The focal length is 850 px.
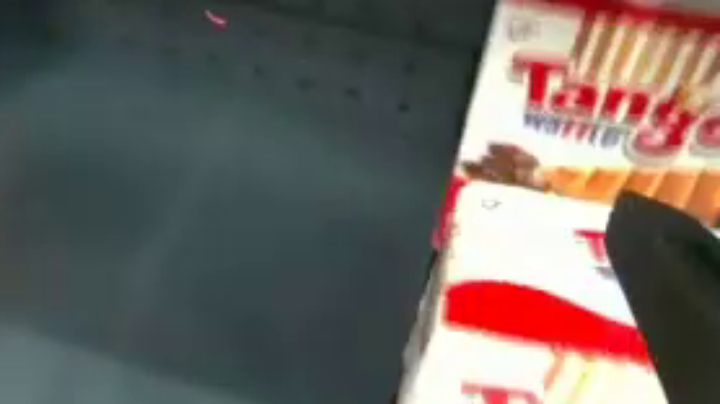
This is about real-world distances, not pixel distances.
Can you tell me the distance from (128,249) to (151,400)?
0.077 meters

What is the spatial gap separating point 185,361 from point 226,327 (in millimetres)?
23

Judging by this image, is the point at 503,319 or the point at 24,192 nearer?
the point at 503,319

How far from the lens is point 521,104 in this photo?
0.284m

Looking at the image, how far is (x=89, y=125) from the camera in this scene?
419 millimetres

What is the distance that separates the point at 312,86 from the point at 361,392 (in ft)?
0.458

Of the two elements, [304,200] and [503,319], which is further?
[304,200]

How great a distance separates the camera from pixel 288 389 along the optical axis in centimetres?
33.7

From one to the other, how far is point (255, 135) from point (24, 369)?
154 mm

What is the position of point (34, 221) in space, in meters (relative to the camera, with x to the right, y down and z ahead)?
(-0.150, 0.009, 0.377)

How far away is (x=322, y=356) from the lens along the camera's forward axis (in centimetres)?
34.9

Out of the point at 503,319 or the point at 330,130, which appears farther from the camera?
the point at 330,130

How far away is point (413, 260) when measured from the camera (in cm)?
38.7

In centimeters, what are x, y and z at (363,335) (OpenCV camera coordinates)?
(0.1, 5.6, 35.8)

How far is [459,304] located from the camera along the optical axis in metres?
0.213

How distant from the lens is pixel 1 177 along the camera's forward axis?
392mm

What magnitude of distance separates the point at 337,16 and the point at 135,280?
14.3 cm

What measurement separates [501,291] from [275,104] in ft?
0.683

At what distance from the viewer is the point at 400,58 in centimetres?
37.4

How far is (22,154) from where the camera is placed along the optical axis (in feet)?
1.318

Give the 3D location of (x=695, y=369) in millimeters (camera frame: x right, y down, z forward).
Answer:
(39, 20, 108)
